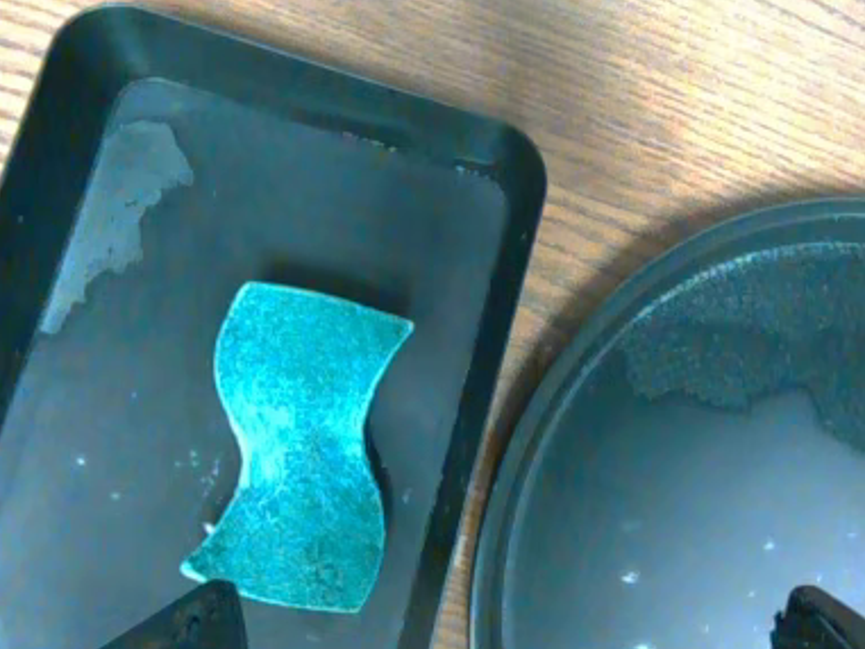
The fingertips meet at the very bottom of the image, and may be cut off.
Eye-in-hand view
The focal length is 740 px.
Question: Which way is the tray at <221, 166> from the gripper, left or right?
Answer: left

Question: How much up or down, in end-effector terms, separates the jaws' aim from the tray at <221, 166>?
Answer: 1.1 centimetres up

Question: Would the tray at <221, 166> remain out ahead of the end effector after it moves 39 centimetres forward?
Answer: no

Question: please estimate depth for the sponge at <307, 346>
Answer: 27.6 centimetres

Question: Is the sponge rightward of where the gripper currently is?
Answer: no

